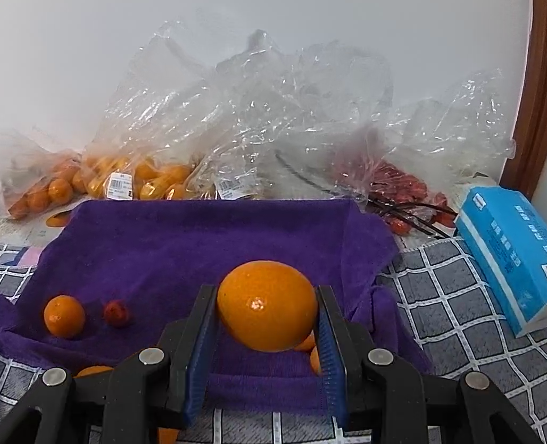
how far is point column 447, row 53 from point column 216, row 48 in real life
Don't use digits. three hundred thirty-seven millimetres
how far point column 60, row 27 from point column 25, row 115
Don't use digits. one hundred seventy-seven millimetres
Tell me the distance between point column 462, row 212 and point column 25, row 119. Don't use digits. six hundred eighty-one millimetres
